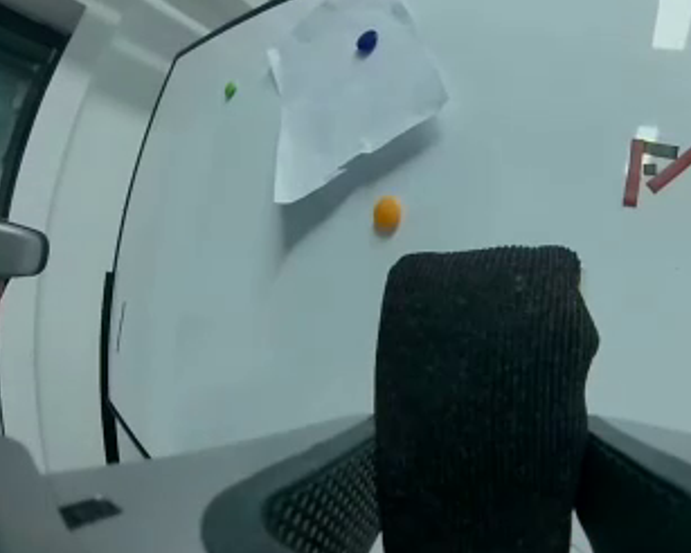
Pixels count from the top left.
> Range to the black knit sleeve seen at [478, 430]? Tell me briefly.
Maybe 8.0 cm.
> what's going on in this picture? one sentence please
a wrist or gripper camera looks at a whiteboard with a few colorful magnets and a sheet of paper on it, with a black ribbed fabric item in front.
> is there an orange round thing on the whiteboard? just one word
yes
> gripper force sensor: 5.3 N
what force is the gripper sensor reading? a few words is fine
5.3 N
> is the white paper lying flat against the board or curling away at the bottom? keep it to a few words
curling away at the bottom
